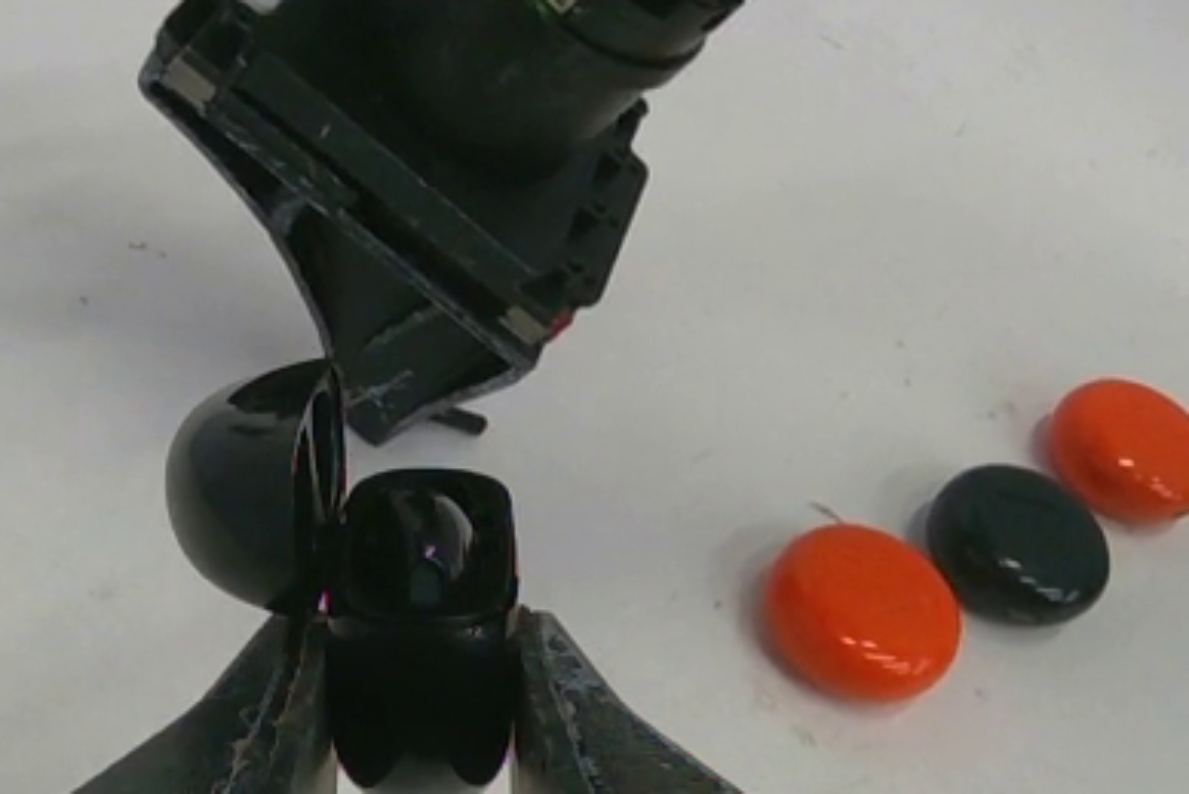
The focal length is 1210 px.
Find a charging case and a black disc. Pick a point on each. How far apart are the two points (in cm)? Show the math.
Charging case: at (424, 580), depth ≈ 12.0 cm
Black disc: at (1015, 544), depth ≈ 32.0 cm
Difference across the image ≈ 15.9 cm
Depth difference = 32.0 − 12.0 = 20.0 cm
Straight-line distance = √(difference across the image² + depth difference²) = √(15.9² + 20.0²) = 25.6 cm
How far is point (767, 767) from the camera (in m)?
0.287
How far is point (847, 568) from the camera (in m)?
0.303
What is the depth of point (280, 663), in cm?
12.3
